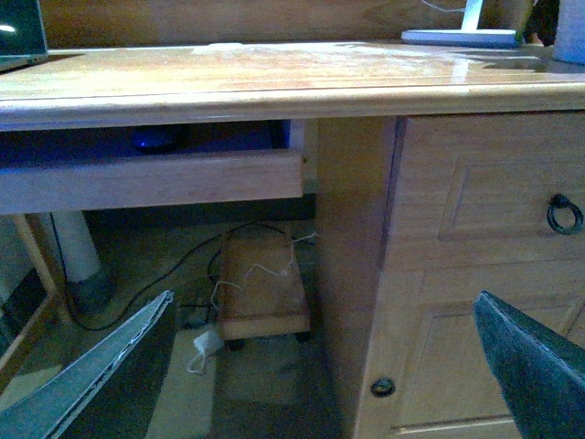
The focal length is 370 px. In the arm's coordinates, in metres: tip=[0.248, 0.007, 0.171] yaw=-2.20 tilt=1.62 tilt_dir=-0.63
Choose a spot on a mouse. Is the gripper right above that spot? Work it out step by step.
Mouse: pixel (155, 137)
Spot straight below the gripper: (321, 305)
Offset right in the picture ≈ -0.137 m
Offset up in the picture ≈ 0.260 m
Picture right, in the arm's axes = (cos(yaw), sin(yaw)) = (cos(-2.20), sin(-2.20)) = (-0.589, -0.808)
Picture up, in the arm's axes = (-sin(yaw), cos(yaw)) = (0.808, -0.589)
Move = offset right × picture right + offset up × picture up = -0.137 × (-0.589, -0.808) + 0.260 × (0.808, -0.589) = (0.291, -0.042) m
Goal = tip + move = (0.248, 0.007) + (0.291, -0.042) = (0.539, -0.035) m
Length of the move = √(0.291² + (-0.042)²) = 0.294 m
Lined up (within 0.02 m)? 0.294 ≥ 0.02, so no
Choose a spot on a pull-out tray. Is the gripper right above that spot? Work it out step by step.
Pull-out tray: pixel (150, 178)
Spot straight below the gripper: (321, 305)
Offset right in the picture ≈ -0.143 m
Offset up in the picture ≈ 0.240 m
Picture right, in the arm's axes = (cos(yaw), sin(yaw)) = (cos(-2.20), sin(-2.20)) = (-0.589, -0.808)
Picture up, in the arm's axes = (-sin(yaw), cos(yaw)) = (0.808, -0.589)
Move = offset right × picture right + offset up × picture up = -0.143 × (-0.589, -0.808) + 0.240 × (0.808, -0.589) = (0.278, -0.026) m
Goal = tip + move = (0.248, 0.007) + (0.278, -0.026) = (0.526, -0.019) m
Length of the move = √(0.278² + (-0.026)²) = 0.279 m
Lined up (within 0.02 m)? 0.279 ≥ 0.02, so no
